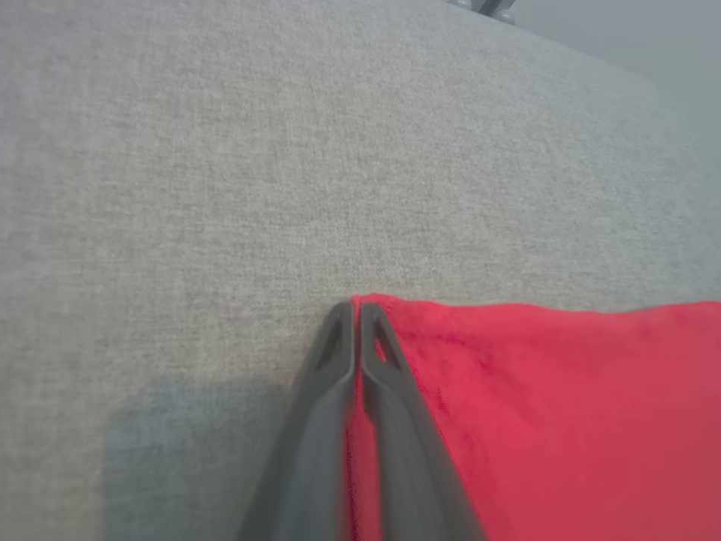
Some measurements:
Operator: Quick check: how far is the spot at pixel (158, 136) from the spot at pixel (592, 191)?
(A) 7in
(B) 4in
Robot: (A) 7in
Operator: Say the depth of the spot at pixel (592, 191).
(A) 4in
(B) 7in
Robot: (B) 7in
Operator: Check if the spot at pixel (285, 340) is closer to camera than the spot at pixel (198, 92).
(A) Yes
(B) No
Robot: (A) Yes
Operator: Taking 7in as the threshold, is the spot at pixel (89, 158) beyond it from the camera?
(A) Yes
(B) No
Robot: (B) No
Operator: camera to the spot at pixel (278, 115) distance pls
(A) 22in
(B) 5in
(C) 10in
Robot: (B) 5in
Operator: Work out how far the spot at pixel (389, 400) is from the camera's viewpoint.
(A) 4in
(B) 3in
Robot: (B) 3in
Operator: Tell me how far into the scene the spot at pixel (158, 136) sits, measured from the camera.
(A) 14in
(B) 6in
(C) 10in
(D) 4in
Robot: (D) 4in
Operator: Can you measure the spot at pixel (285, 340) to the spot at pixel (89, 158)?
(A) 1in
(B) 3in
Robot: (B) 3in
